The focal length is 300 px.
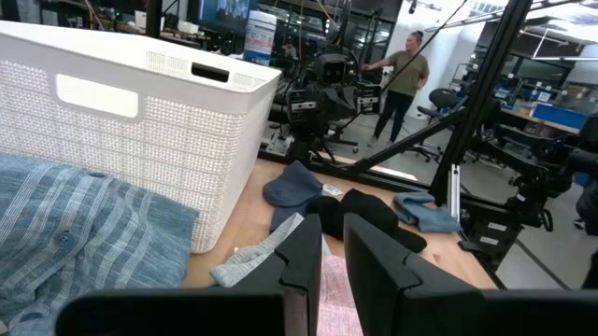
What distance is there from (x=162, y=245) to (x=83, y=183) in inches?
3.43

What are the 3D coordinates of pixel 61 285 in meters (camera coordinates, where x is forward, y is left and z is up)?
(0.250, 0.201, -0.095)

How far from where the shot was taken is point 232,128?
1.031 feet

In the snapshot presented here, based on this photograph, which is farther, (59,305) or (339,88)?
(339,88)

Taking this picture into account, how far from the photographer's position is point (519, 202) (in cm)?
79.0

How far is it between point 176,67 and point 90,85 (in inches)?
14.02

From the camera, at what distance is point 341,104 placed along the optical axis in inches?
20.91

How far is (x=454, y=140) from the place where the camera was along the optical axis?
2.369ft

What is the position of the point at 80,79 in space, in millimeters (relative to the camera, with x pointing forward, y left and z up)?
(293, 217, 90)

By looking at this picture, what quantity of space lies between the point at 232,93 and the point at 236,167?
0.11 m

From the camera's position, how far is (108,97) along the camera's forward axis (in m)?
0.30

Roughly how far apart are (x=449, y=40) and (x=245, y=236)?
5.87 m

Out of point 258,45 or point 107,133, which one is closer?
point 107,133

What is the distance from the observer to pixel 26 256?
231 millimetres

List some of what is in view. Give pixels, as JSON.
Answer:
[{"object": "person", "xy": [404, 78]}]

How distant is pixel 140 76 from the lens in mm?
288

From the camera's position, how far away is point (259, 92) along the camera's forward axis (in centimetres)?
36.0

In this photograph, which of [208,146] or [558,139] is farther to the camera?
[558,139]
